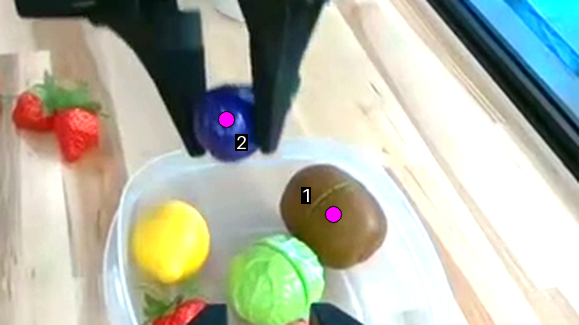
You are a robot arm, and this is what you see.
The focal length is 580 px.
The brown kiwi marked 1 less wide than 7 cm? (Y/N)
Y
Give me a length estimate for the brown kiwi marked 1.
I'd put the brown kiwi marked 1 at 6.4 cm.
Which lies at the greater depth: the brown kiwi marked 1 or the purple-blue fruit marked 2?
It would be the brown kiwi.
